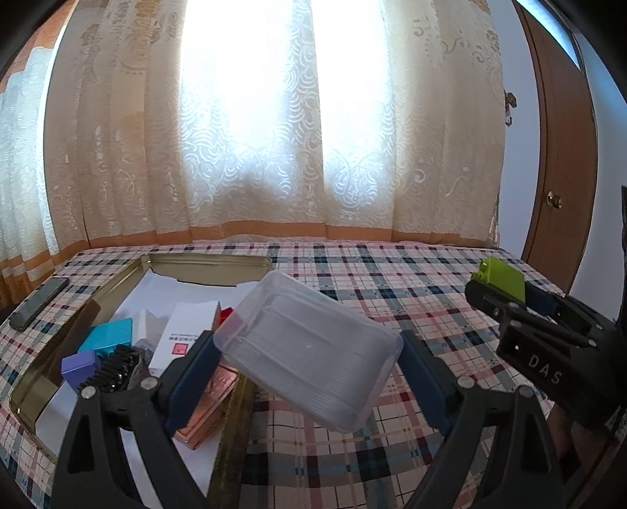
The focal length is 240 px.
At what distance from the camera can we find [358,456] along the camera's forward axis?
0.392 feet

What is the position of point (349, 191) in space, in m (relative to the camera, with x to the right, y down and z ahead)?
(0.071, -0.123, 0.454)

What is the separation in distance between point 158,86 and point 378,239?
554 mm

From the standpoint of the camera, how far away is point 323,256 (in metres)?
0.43

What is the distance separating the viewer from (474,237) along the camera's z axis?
21.00 inches

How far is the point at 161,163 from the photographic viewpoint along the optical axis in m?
0.37

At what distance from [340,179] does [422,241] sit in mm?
243

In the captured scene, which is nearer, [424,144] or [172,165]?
[172,165]

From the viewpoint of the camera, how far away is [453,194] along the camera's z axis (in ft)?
1.54

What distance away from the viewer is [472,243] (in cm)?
53.9

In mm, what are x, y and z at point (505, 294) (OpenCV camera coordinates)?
(126, 24, 118)

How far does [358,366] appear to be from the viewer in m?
0.09

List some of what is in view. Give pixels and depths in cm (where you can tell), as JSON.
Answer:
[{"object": "clear rectangular plastic box", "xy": [310, 353]}, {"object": "open gold tin", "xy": [208, 267], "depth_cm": 29.8}]

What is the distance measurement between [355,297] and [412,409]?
0.17 meters

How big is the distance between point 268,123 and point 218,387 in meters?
0.42

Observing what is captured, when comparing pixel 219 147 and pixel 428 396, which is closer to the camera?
pixel 428 396

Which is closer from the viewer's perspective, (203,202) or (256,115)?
(256,115)

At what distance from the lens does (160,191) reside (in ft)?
1.31
